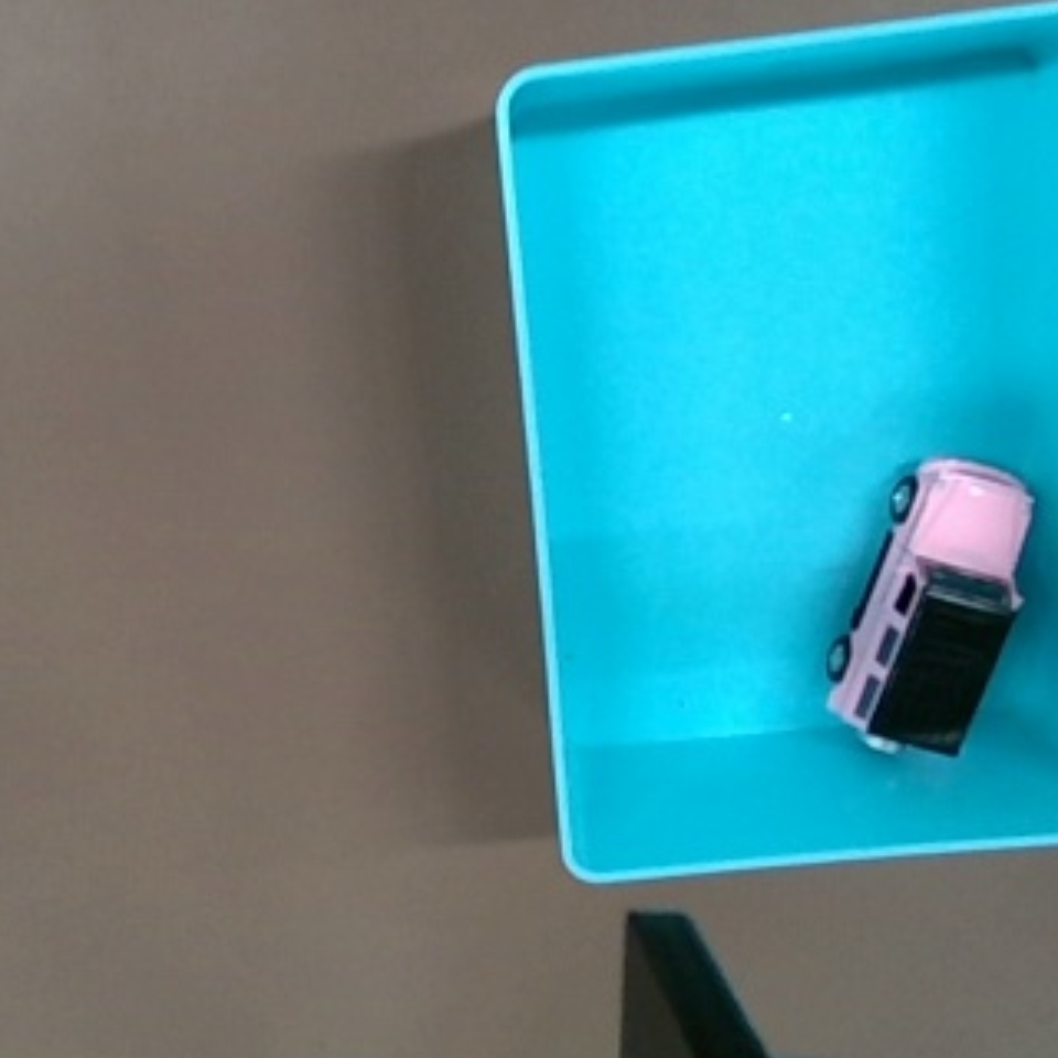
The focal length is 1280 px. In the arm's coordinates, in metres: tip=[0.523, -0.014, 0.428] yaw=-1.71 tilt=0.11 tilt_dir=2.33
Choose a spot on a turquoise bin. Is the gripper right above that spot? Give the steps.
Turquoise bin: at (818, 262)
Where the gripper would land: (376, 423)
Error right in the picture ≈ 0.182 m
Error up in the picture ≈ 0.068 m
Picture right, in the arm's axes = (cos(yaw), sin(yaw)) = (cos(-1.71), sin(-1.71)) = (-0.139, -0.990)
Picture up, in the arm's axes = (-sin(yaw), cos(yaw)) = (0.990, -0.139)
Move = error right × picture right + error up × picture up = 0.182 × (-0.139, -0.990) + 0.068 × (0.990, -0.139) = (0.042, -0.190) m
Target = tip + move = (0.523, -0.014) + (0.042, -0.190) = (0.565, -0.204) m
Distance to move = √(0.042² + (-0.190)²) = 0.195 m
Lined up (within 0.02 m)? 0.195 ≥ 0.02, so no
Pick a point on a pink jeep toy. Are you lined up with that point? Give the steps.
Pink jeep toy: at (914, 659)
Where the gripper would land: (376, 423)
Error right in the picture ≈ 0.214 m
Error up in the picture ≈ -0.086 m
Picture right, in the arm's axes = (cos(yaw), sin(yaw)) = (cos(-1.71), sin(-1.71)) = (-0.139, -0.990)
Picture up, in the arm's axes = (-sin(yaw), cos(yaw)) = (0.990, -0.139)
Move = error right × picture right + error up × picture up = 0.214 × (-0.139, -0.990) + (-0.086) × (0.990, -0.139) = (-0.115, -0.200) m
Target = tip + move = (0.523, -0.014) + (-0.115, -0.200) = (0.408, -0.214) m
Distance to move = √((-0.115)² + (-0.200)²) = 0.231 m
Lined up (within 0.02 m)? 0.231 ≥ 0.02, so no
